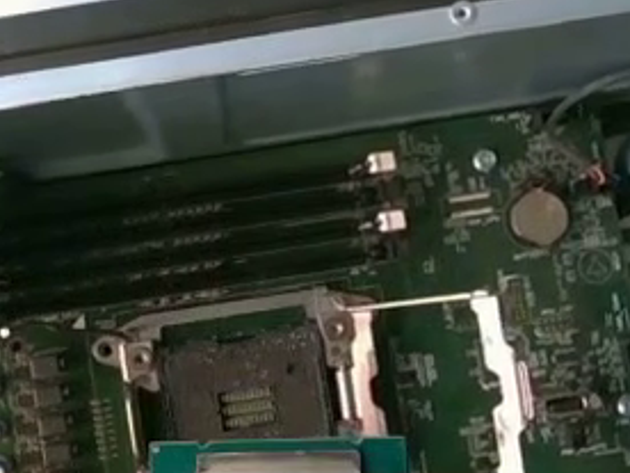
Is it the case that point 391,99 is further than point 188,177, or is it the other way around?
point 188,177

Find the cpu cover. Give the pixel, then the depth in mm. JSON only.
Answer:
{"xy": [503, 369], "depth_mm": 324}

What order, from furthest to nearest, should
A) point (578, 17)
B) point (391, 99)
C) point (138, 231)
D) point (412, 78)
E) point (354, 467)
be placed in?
point (138, 231) → point (391, 99) → point (412, 78) → point (578, 17) → point (354, 467)

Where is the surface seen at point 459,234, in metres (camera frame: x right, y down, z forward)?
(0.051, -0.001, 0.334)

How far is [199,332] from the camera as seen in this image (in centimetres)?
32.3

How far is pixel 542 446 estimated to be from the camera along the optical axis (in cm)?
33.0

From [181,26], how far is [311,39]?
0.026 metres

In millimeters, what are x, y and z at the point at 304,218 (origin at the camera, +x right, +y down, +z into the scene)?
(-4, -7, 327)

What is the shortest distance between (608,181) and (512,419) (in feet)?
0.301

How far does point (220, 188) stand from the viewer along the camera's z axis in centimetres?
32.7

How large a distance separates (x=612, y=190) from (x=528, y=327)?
6.0cm

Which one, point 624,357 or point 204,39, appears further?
point 624,357

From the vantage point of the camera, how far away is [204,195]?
1.071 ft

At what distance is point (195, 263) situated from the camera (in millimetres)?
325

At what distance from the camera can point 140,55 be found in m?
0.179

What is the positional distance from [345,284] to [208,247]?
0.051 meters

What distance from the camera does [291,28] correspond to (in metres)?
0.182

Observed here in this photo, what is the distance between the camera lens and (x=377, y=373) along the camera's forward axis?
32.6 cm
